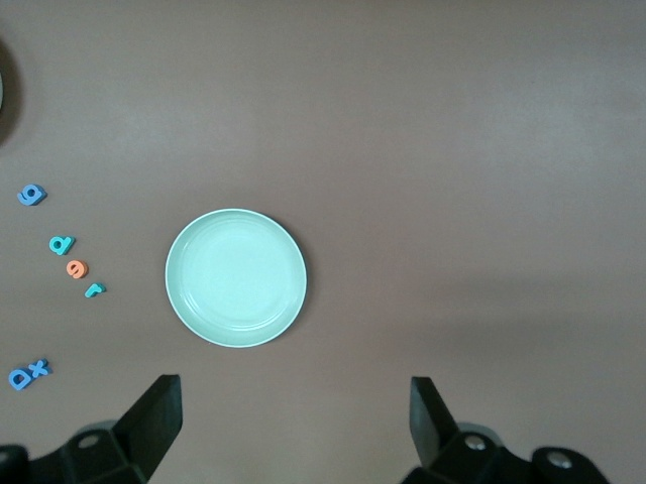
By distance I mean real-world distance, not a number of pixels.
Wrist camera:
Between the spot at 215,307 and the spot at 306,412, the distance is 8.5 in.
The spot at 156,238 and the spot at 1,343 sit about 11.8 in from each other.
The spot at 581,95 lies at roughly 20.6 in from the camera.
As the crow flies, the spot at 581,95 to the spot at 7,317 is 35.0 in.
